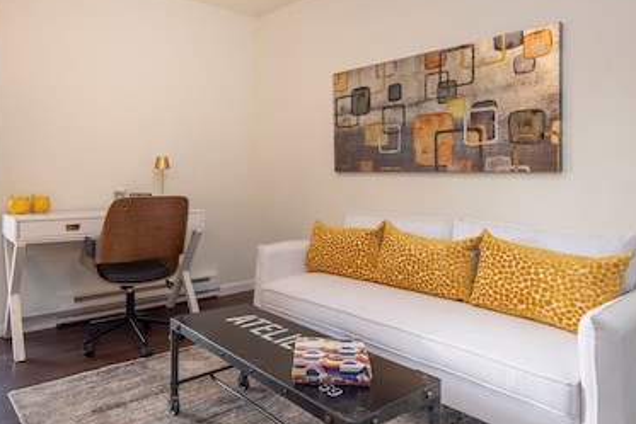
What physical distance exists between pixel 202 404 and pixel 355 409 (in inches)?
42.1

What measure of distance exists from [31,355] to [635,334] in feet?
9.59

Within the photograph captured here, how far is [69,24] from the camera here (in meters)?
3.06

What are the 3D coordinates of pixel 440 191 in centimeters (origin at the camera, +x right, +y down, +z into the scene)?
(73, -13, 281)

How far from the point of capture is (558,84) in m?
2.24

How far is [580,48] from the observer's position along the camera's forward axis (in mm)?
2192

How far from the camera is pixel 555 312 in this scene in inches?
76.5

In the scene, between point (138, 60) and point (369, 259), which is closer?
point (369, 259)

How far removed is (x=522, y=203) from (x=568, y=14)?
0.95 m

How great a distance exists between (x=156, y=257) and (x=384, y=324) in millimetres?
1562

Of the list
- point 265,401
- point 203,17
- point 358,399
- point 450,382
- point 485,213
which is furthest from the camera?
point 203,17

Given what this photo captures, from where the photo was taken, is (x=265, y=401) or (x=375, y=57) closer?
(x=265, y=401)

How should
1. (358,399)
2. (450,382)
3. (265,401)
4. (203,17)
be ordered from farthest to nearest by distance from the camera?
(203,17) → (265,401) → (450,382) → (358,399)

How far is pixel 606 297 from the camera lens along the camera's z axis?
6.06 feet

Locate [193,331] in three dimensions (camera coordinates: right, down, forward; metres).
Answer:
(-0.51, 0.48, 1.93)

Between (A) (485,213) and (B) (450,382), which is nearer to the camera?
(B) (450,382)

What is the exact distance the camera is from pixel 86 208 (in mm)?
3197

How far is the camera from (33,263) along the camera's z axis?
3.06 metres

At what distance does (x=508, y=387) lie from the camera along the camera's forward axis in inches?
65.7

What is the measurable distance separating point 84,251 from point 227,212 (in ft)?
4.44

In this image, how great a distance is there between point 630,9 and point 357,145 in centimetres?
168

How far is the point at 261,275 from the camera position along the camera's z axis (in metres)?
2.81

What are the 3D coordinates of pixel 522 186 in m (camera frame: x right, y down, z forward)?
(1.06, -0.14, 2.44)
